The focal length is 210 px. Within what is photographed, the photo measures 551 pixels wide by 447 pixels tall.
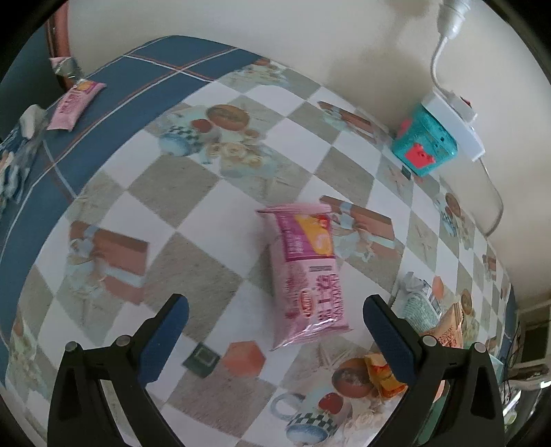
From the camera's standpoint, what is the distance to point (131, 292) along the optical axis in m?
0.130

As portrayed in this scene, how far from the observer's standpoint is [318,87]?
27.5 cm

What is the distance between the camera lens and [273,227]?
145 mm

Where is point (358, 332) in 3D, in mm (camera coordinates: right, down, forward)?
(75, 86, 164)

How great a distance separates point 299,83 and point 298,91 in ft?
0.093

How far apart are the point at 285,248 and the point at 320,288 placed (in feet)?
0.114

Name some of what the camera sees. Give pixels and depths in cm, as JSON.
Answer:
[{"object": "pink snack bag", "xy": [307, 272], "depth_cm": 13.2}]

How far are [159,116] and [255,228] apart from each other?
0.173 metres

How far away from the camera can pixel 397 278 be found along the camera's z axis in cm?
19.4

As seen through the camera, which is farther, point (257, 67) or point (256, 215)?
point (257, 67)

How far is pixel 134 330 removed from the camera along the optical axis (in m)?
0.121

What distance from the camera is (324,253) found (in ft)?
0.464

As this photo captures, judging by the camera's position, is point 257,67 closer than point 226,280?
No

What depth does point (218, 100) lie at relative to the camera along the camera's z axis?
0.700 feet

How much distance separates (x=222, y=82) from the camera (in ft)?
0.748

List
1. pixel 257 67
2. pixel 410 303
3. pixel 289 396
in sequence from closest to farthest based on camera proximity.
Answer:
pixel 289 396 < pixel 410 303 < pixel 257 67

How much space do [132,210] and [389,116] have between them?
0.384 m

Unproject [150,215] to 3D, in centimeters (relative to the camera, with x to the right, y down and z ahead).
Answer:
(-10.2, -1.7, 15.2)
